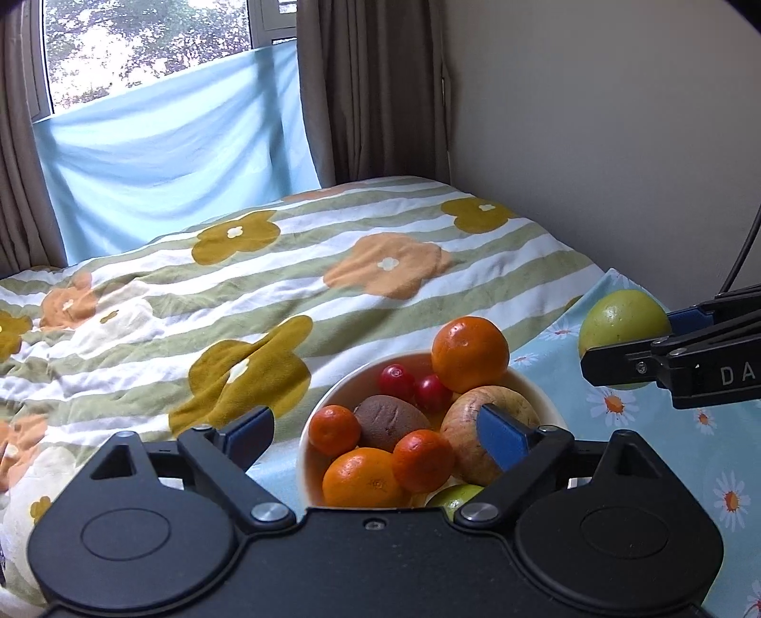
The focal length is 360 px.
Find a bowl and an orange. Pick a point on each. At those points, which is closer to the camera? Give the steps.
Bowl: pixel (360, 382), depth ≈ 28.7 cm
Orange: pixel (469, 351), depth ≈ 25.0 cm
Depths: 25.0 < 28.7
Closer to the camera: orange
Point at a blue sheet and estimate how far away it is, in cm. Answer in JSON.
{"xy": [204, 142], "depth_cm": 112.7}
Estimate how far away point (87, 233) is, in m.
1.062
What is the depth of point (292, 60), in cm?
106.6
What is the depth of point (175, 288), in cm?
78.1
